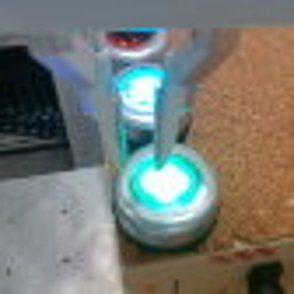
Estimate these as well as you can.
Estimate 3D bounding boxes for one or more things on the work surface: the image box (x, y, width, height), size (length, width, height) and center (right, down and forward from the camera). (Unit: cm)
- round silver button light: [116, 144, 101, 104]; [6.4, 6.2, 4.1]; [1.2, 3.5, 24.2] cm

